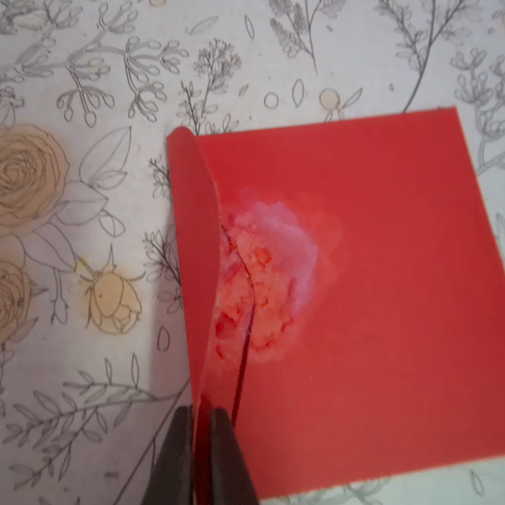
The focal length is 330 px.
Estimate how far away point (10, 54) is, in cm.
13.2
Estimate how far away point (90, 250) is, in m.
0.11
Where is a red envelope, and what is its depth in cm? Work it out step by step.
Pixel: (388, 308)
Opposite edges: (186, 320), (502, 263)
Apparent size = √((502 − 186)² + (320 − 263)²) = 321 px
Physical size ≈ 11.1 cm
Distance = focal length × physical size ÷ apparent size = 330 × 11.1 ÷ 321 = 11.4 cm
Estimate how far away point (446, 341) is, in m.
0.11
